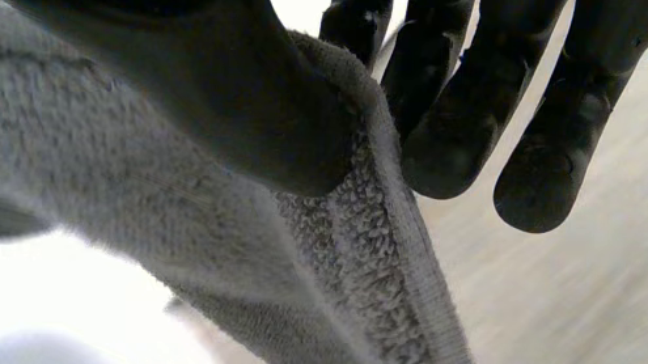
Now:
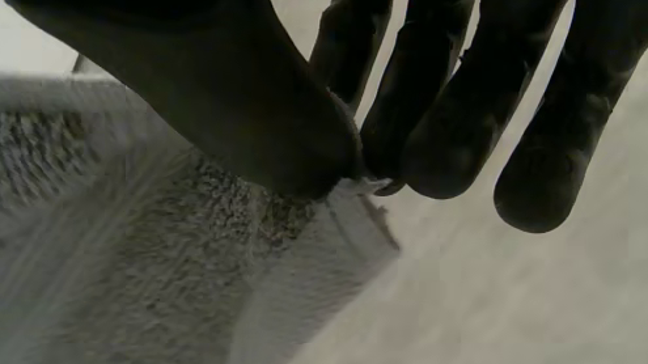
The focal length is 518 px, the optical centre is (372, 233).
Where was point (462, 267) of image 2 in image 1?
out of view
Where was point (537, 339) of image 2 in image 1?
out of view
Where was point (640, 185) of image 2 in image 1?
out of view
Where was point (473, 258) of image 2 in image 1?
out of view
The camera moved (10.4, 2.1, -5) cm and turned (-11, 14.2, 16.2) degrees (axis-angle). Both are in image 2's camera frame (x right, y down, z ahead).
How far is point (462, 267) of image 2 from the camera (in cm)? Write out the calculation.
In image 1: out of view, so can't triangulate
Depth ≈ 61.8 cm
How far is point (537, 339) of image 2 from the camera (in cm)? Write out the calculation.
In image 1: out of view, so can't triangulate
Depth ≈ 57.9 cm
